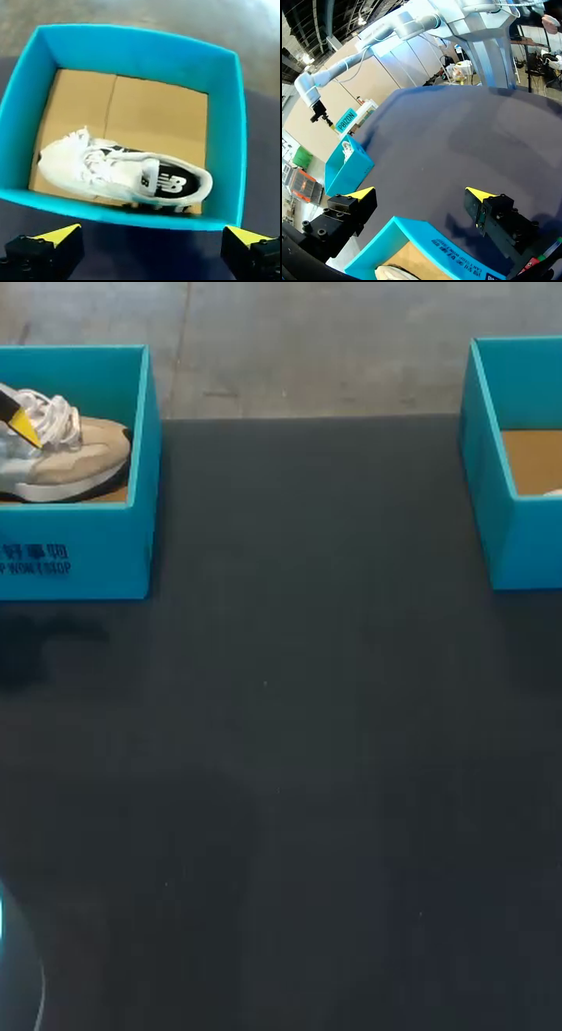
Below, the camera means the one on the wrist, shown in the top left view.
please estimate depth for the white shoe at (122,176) That's 26.3 cm.
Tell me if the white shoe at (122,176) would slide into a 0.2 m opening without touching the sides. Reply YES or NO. YES
